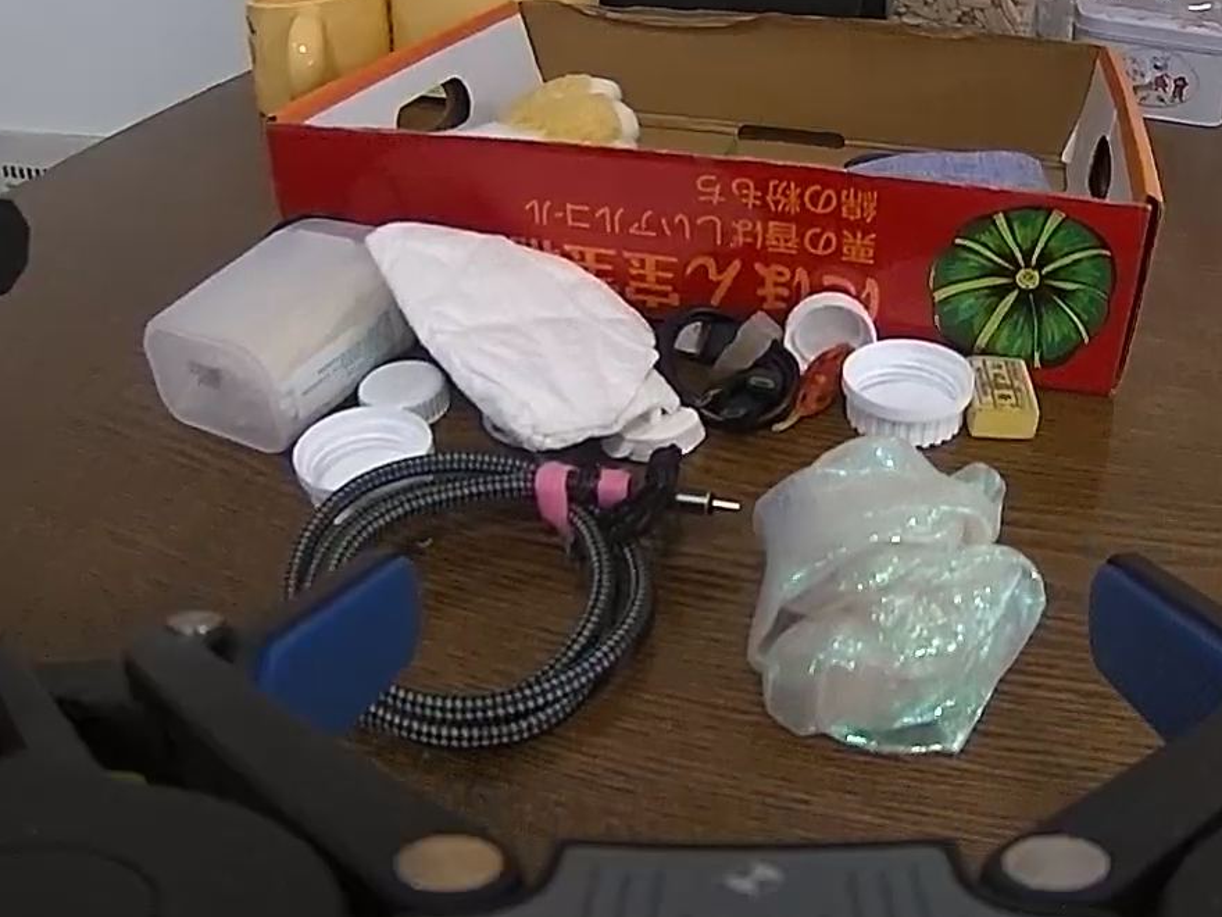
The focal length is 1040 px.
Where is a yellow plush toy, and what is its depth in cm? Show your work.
Pixel: (572, 110)
Opposite edges: (509, 105), (635, 113)
Span in the image = sqrt((635 - 509)**2 + (113 - 105)**2) = 126 px
Physical span ~ 5.3 cm
Depth = focal length * physical span / span in the image = 1040 * 5.3 / 126 = 43.7 cm
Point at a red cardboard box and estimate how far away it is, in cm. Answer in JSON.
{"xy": [618, 239], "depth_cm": 35.0}
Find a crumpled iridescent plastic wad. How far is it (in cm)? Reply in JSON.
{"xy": [896, 600], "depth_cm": 19.9}
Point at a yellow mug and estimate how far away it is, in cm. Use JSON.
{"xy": [320, 38], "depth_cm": 55.5}
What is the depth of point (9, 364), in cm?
34.0
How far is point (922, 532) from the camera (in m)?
0.204
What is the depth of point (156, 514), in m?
0.270
